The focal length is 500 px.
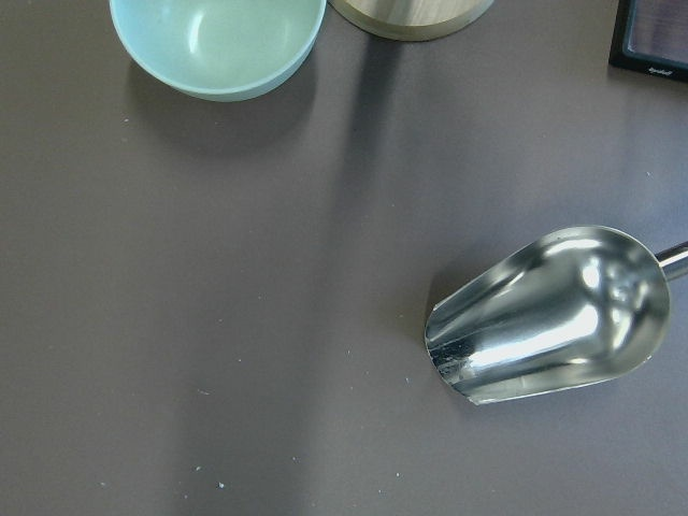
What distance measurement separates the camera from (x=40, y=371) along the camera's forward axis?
13.35 inches

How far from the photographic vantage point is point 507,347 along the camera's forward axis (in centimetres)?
32.5

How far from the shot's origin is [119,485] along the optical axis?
0.33m

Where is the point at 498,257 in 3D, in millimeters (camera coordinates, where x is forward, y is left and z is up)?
(348, -107, -1)

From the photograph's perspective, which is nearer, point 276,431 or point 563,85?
point 276,431

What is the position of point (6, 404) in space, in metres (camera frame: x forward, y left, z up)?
(0.337, 0.230, -0.101)

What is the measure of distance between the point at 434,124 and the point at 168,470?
30.1cm

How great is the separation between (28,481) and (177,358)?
128 millimetres

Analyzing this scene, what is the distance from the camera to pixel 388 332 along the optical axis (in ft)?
1.12

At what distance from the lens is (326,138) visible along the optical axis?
1.164 feet

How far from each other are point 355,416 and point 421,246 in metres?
0.12

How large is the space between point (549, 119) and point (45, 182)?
0.36 metres

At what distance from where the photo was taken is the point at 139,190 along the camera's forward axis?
351mm

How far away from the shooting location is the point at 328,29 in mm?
363

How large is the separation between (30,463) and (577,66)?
47.3cm

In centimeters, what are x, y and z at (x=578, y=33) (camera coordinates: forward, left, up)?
(36.3, -17.1, 16.3)

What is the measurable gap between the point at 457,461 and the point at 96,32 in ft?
1.30

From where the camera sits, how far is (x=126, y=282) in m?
0.34

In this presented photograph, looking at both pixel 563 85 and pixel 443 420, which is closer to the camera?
pixel 443 420

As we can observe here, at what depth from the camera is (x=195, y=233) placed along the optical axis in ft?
1.14
